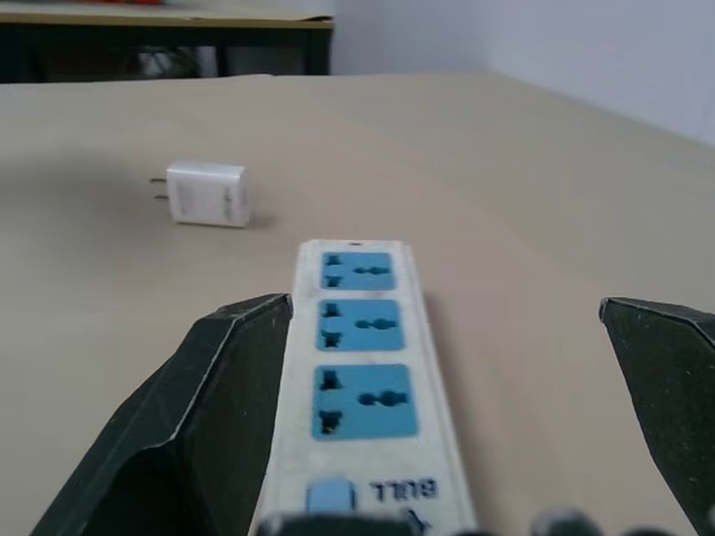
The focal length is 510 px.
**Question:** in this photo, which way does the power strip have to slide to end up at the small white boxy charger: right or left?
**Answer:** Left

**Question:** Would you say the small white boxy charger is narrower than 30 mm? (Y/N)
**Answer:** N

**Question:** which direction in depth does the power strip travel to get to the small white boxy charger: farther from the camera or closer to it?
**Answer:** Farther

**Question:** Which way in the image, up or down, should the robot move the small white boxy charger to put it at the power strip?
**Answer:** Down

